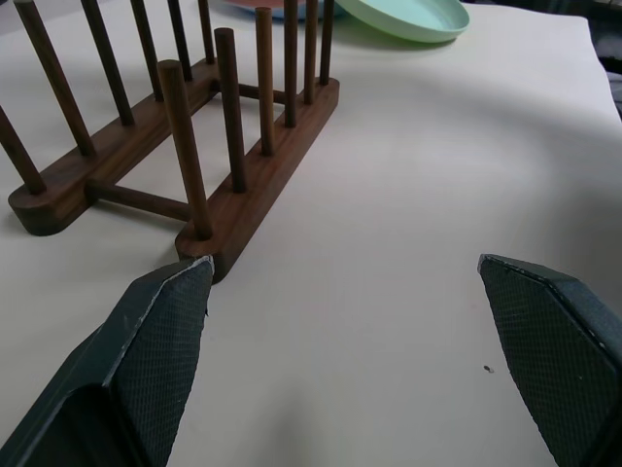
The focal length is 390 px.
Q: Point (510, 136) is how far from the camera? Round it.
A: ~30 centimeters
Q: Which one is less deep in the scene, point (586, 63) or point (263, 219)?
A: point (263, 219)
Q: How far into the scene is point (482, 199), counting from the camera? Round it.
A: ~24 centimeters
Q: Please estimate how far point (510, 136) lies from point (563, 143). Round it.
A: ~4 centimeters
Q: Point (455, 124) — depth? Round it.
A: ~31 centimeters
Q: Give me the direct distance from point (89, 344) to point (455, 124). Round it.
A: ~31 centimeters
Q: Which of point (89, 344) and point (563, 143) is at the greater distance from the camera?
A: point (563, 143)
